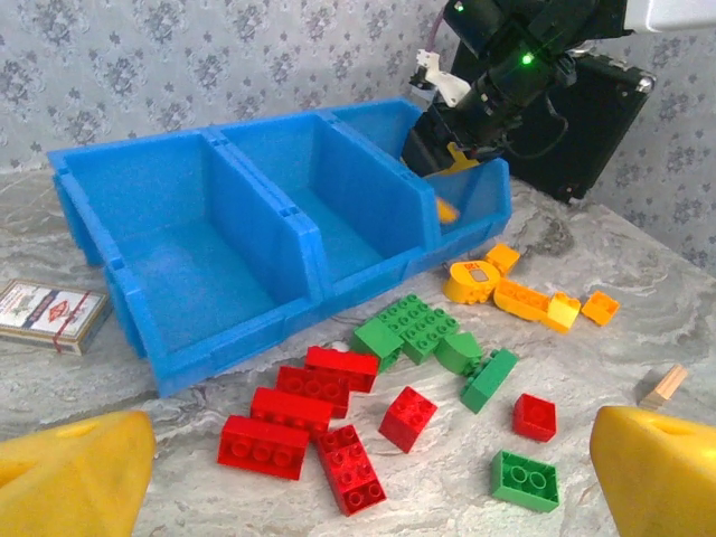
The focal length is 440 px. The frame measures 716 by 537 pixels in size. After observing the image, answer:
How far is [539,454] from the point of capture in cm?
39.1

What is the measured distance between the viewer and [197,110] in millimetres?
651

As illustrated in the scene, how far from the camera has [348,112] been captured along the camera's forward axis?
59.0cm

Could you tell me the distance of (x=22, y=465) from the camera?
2.76 inches

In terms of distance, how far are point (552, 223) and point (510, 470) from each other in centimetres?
44.5

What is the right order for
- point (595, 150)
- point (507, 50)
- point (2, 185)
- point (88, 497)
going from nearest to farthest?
1. point (88, 497)
2. point (507, 50)
3. point (2, 185)
4. point (595, 150)

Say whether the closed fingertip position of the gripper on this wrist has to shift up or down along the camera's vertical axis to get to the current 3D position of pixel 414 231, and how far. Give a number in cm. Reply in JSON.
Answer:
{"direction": "up", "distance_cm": 7.8}

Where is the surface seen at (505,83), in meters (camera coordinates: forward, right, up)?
(0.427, 0.139, 0.182)

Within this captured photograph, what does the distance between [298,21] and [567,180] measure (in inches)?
19.30

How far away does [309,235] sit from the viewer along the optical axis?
0.39 metres

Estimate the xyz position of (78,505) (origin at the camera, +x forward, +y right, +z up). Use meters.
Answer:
(0.072, -0.047, -0.039)

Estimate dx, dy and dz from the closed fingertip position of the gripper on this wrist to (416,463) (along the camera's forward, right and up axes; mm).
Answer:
(272, 43, -127)

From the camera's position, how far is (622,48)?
2.445 feet

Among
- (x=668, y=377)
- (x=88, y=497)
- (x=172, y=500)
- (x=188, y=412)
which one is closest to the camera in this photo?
(x=88, y=497)

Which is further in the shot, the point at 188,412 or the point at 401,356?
the point at 401,356

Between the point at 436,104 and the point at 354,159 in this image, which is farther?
the point at 354,159

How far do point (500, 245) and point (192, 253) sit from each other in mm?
372

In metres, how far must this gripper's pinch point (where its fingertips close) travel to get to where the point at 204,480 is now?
0.29

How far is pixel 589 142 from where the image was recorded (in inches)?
26.04

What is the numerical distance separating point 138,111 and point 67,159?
0.24m

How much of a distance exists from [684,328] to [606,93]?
0.34 meters

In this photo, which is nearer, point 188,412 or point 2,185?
point 188,412

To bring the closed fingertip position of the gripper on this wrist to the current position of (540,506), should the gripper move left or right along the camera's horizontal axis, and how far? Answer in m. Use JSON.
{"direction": "right", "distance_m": 0.140}

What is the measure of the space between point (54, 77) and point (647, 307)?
80.2 centimetres

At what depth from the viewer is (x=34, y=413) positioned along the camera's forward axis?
13.24 inches

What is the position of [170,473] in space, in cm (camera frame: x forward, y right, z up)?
(32.4, -14.4, -15.2)

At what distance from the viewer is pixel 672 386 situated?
1.447 feet
